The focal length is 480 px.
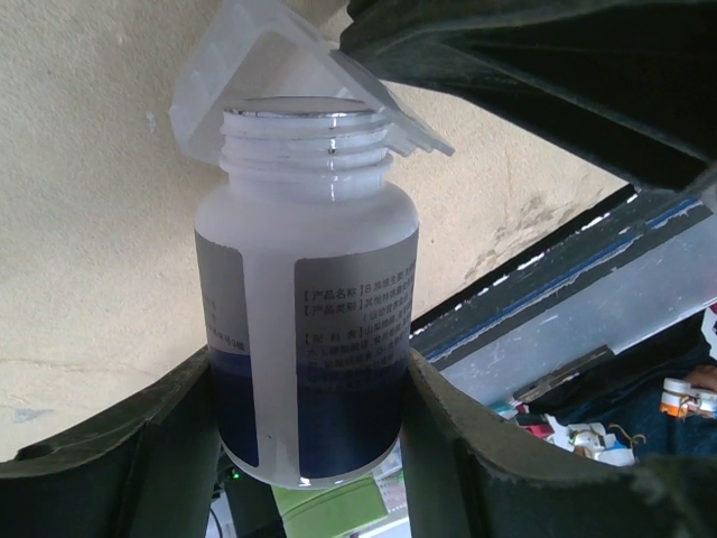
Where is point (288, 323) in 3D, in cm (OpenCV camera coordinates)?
(-1.4, 1.1, 9.5)

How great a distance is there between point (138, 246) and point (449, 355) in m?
0.303

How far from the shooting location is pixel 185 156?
143 millimetres

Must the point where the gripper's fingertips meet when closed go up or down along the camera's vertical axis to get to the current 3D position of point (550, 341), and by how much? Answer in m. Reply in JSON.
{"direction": "down", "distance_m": 0.051}

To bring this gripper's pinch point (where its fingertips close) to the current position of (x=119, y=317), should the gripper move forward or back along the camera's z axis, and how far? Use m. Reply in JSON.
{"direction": "forward", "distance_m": 0.050}

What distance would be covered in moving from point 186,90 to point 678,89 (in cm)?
10.5

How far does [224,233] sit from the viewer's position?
93 mm

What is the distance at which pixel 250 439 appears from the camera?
0.365 ft

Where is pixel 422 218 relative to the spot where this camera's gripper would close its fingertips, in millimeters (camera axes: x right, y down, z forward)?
(44, -49, 82)

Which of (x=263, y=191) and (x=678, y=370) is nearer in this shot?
(x=263, y=191)

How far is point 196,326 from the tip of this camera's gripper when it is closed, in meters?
0.103

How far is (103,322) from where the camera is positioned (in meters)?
0.196

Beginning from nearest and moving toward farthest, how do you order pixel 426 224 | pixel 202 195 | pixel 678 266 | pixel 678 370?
pixel 202 195 → pixel 426 224 → pixel 678 266 → pixel 678 370

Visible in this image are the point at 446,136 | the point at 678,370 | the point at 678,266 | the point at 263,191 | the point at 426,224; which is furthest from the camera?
the point at 678,370

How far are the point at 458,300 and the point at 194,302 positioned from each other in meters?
0.187

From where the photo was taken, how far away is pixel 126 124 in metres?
0.126

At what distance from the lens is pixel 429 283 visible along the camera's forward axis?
294mm

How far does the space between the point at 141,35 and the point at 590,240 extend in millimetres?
304

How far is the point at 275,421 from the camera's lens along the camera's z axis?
10.6 cm

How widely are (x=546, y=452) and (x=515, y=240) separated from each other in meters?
0.234

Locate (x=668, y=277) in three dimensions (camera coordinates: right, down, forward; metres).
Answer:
(0.306, 0.008, 0.489)

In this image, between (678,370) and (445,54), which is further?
(678,370)

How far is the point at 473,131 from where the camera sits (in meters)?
0.191

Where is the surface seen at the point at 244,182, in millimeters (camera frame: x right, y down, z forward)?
(-22, -17, 93)

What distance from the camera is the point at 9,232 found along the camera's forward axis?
139 millimetres

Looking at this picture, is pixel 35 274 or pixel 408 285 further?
pixel 35 274

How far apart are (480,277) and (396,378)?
21.7cm
